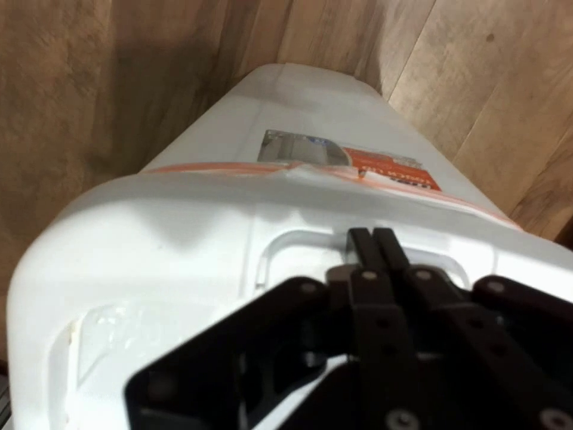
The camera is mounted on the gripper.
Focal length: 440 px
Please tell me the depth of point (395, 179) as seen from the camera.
9.7 in.
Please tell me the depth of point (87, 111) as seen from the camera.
29.9 in.
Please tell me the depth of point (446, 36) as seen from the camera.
26.4 in.
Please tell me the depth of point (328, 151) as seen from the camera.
11.0 in.
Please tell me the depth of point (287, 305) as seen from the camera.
4.4 in.
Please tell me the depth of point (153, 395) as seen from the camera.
3.3 in.
